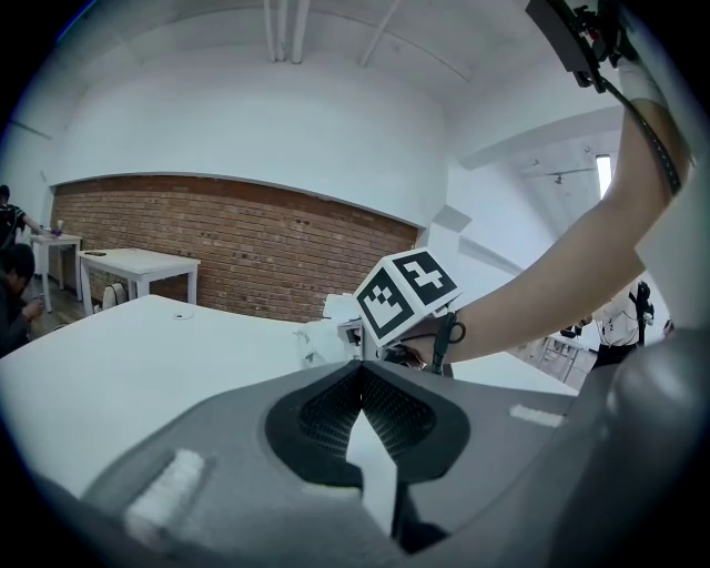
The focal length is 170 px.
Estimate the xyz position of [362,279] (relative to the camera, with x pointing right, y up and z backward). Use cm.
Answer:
(4.1, 0.8, -150.2)

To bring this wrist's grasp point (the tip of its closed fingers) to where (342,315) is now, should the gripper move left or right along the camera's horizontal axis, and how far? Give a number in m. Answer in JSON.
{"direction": "left", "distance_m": 0.042}

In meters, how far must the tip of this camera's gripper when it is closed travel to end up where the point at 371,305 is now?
0.057

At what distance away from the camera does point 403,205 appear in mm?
1363

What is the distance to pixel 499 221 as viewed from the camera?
1.839 m

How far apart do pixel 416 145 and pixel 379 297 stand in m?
1.819

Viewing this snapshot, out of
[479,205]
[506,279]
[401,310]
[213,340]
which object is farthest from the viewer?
[506,279]

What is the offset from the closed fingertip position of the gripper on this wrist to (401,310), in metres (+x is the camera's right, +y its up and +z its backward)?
(0.028, 0.028, -0.026)

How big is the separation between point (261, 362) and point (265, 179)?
1.238m

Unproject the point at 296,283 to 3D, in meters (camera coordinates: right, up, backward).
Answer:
(-0.501, -0.029, -1.328)

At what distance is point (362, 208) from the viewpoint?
4.287 ft

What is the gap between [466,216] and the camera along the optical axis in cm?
136.4

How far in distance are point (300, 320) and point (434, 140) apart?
2.217m

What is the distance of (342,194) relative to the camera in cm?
119.1

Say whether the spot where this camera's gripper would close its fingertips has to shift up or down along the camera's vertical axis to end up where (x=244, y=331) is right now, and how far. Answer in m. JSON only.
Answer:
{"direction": "down", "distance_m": 0.065}

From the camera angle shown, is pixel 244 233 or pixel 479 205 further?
pixel 479 205

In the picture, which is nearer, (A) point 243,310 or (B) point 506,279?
(A) point 243,310

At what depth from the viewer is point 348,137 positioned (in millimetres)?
1110

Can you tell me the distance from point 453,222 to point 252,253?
1795 mm

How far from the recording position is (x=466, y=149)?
45.19 inches

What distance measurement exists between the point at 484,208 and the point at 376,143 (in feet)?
5.002

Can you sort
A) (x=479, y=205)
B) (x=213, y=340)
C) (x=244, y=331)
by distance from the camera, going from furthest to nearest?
(x=479, y=205)
(x=244, y=331)
(x=213, y=340)

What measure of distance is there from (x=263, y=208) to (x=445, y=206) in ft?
4.921

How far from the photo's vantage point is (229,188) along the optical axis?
102.5 cm

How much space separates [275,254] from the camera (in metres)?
1.239

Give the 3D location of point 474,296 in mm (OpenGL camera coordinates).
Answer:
(1618, -236, -2046)

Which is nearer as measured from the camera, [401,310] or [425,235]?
[401,310]
